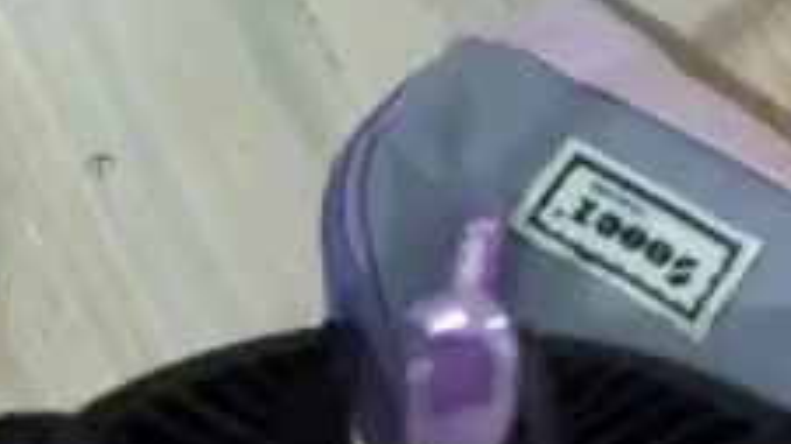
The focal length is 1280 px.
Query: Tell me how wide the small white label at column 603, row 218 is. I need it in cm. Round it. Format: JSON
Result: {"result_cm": 2}
